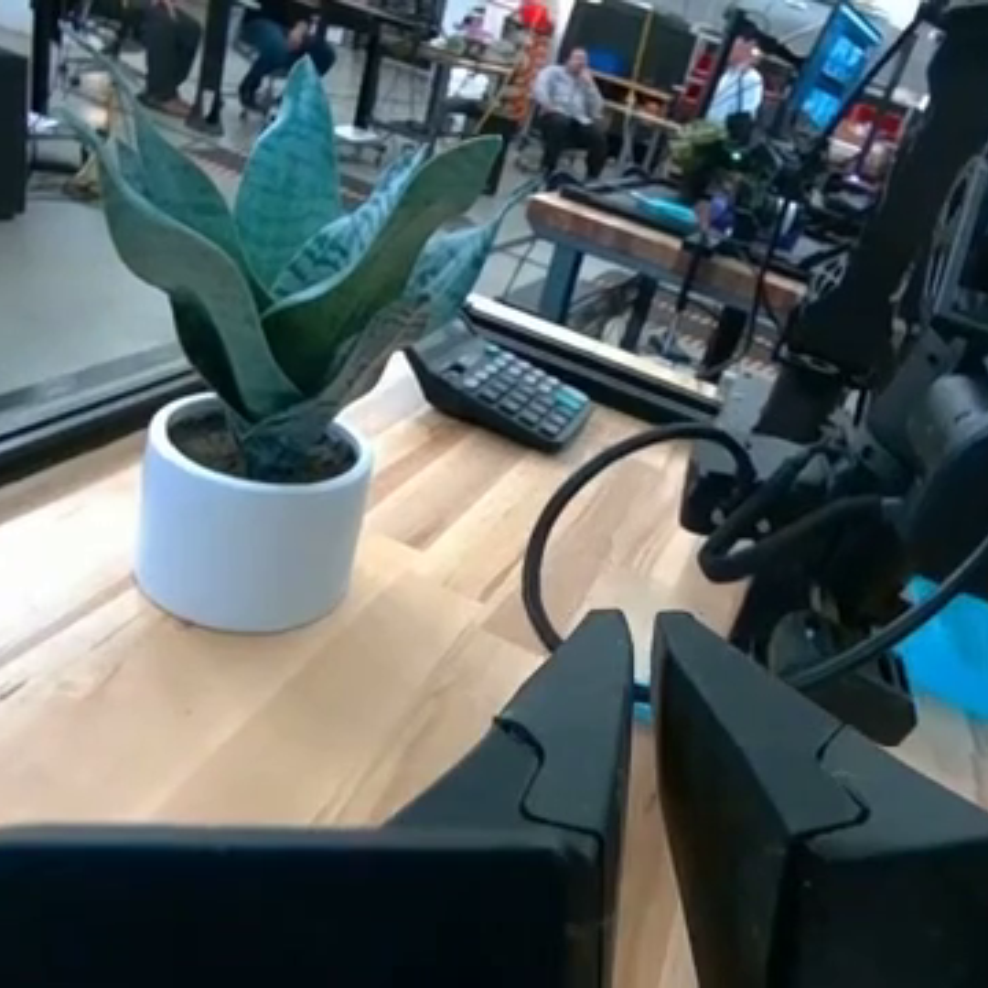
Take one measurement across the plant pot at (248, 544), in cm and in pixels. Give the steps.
Actual span ≈ 9.2 cm
Opposite edges: (143, 497), (355, 542)
Apparent span = √((355 - 143)² + (542 - 497)²) = 217 px
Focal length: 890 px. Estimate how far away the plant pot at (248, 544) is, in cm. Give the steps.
Distance from the camera = focal length · actual span / apparent span = 890 · 9.2 / 217 = 37.7 cm
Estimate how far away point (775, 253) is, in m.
1.782
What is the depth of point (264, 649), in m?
0.390
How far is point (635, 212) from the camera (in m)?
1.924
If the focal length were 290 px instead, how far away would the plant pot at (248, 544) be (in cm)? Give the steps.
Distance from the camera = focal length · actual span / apparent span = 290 · 9.2 / 217 = 12.3 cm
